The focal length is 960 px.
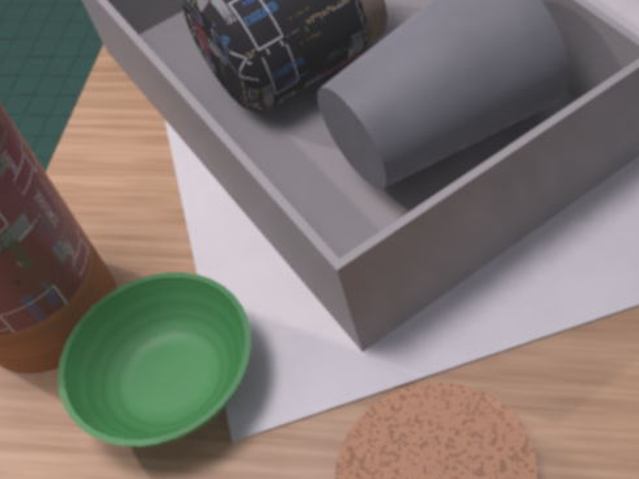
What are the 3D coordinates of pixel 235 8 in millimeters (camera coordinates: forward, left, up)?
(533, 46, 127)

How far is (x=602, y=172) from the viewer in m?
0.512

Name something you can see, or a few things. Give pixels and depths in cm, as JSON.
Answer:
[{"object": "jar", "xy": [286, 15], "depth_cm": 53.7}, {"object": "bowl", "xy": [155, 359], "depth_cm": 50.3}, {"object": "cup", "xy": [447, 77], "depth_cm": 48.2}]

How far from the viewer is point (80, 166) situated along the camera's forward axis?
0.603 meters

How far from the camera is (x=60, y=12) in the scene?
6.046ft

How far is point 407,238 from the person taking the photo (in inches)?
17.45

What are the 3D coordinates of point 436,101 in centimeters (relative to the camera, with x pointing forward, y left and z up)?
(48.2, -5.9, 7.0)

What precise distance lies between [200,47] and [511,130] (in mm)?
195

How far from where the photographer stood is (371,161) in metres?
0.500

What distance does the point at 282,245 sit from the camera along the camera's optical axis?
509 mm

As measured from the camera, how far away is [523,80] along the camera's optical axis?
0.493 meters

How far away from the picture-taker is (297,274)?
517mm
